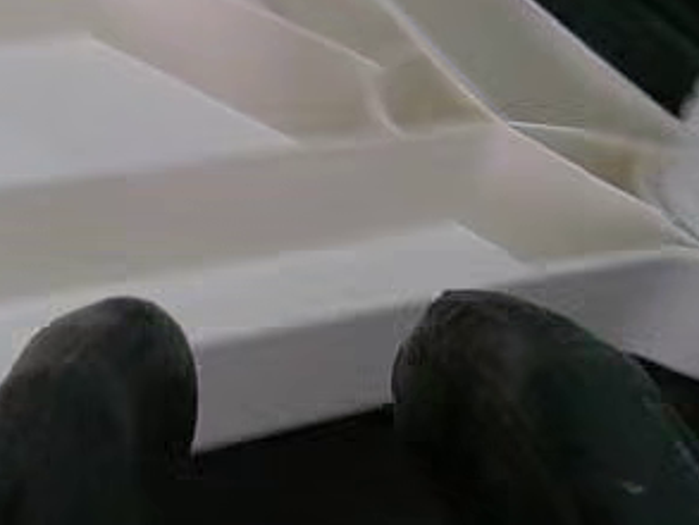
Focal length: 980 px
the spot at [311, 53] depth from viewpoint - 22.3cm
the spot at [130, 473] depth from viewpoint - 7.1cm
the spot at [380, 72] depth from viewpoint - 22.5cm
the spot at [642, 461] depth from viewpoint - 6.8cm
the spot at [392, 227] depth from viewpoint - 20.1cm
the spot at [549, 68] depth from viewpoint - 24.7cm
